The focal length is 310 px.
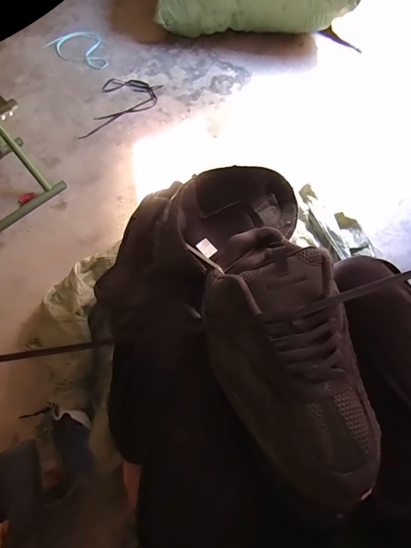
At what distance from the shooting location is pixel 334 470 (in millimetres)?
232

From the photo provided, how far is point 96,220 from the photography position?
923 millimetres

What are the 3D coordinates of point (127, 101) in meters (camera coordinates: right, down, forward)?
(-0.286, -0.633, 1.136)

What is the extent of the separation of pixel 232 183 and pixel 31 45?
1350 millimetres

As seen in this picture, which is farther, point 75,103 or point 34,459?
point 75,103

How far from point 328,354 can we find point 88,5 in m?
1.766

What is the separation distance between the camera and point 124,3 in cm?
135.8

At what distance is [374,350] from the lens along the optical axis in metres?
0.306

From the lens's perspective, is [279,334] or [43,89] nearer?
[279,334]

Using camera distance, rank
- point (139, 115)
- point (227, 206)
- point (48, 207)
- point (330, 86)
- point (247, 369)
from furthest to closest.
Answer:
point (330, 86) > point (139, 115) > point (48, 207) > point (227, 206) > point (247, 369)

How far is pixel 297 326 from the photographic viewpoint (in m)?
0.265

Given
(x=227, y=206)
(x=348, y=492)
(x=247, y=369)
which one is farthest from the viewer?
(x=227, y=206)

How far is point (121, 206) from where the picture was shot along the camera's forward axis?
945mm

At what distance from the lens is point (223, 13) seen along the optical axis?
118.5 centimetres

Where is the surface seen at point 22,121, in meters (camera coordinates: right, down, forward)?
(-0.635, -0.530, 1.073)

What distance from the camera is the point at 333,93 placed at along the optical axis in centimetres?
124.6

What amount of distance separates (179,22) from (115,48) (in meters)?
0.277

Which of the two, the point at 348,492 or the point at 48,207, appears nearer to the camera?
the point at 348,492

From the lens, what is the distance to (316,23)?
1.211 m

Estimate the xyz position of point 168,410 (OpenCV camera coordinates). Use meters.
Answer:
(-0.044, 0.164, 0.370)

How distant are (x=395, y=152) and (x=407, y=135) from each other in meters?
0.067

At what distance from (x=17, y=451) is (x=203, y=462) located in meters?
0.192

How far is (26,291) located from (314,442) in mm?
819
